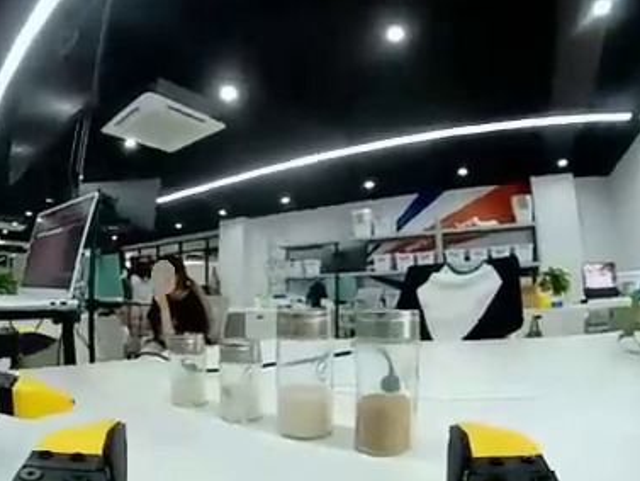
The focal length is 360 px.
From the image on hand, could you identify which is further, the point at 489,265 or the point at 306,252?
the point at 306,252

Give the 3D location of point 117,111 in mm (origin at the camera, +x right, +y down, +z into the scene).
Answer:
(-1887, -1278, 2876)

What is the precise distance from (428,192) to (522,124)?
2.469 m

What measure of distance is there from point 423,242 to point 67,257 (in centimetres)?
510.6

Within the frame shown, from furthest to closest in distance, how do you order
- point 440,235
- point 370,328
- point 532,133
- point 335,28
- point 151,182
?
1. point 440,235
2. point 532,133
3. point 335,28
4. point 151,182
5. point 370,328

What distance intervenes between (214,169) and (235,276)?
1841 millimetres

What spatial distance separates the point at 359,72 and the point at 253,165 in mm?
2399

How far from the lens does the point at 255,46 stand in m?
2.670

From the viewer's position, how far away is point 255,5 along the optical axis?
2206 mm

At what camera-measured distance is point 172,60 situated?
2.667 m

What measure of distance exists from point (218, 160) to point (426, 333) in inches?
168.83

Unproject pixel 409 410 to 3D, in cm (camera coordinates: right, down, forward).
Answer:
(7.7, 13.9, 26.7)

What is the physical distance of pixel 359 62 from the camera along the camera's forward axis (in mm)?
2946

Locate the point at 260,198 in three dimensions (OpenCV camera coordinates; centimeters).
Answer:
(-99.7, -72.5, 598.8)

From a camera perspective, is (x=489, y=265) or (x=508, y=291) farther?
(x=489, y=265)

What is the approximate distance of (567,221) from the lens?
4.131m

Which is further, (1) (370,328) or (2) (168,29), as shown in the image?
(2) (168,29)

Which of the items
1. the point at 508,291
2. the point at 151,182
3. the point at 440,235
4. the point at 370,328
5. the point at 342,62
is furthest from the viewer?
the point at 440,235

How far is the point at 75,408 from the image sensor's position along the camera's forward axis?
0.312m

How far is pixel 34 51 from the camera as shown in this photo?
6.569 ft

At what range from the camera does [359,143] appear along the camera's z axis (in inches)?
161.31

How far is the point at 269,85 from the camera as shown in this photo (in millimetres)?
3255

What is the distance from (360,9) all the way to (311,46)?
0.589 metres
